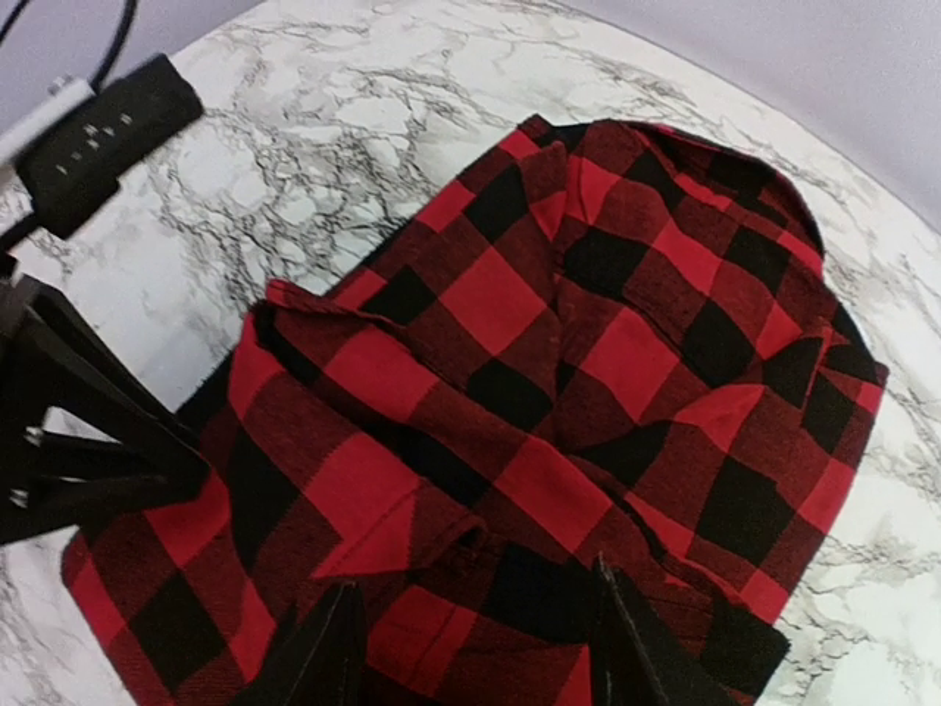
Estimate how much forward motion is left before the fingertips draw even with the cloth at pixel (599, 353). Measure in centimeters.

Around 14.2 centimeters forward.

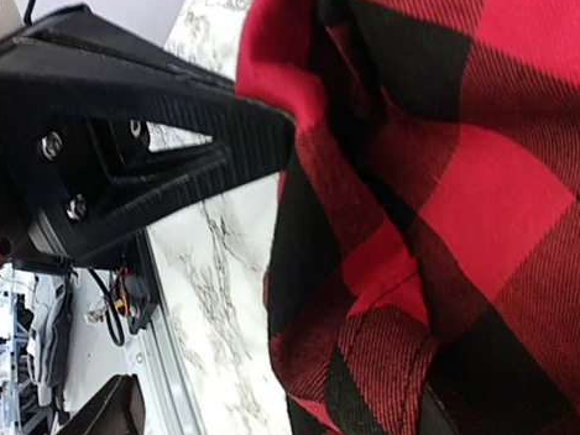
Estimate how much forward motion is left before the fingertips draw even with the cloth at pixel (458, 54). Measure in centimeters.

Around 1.7 centimeters forward.

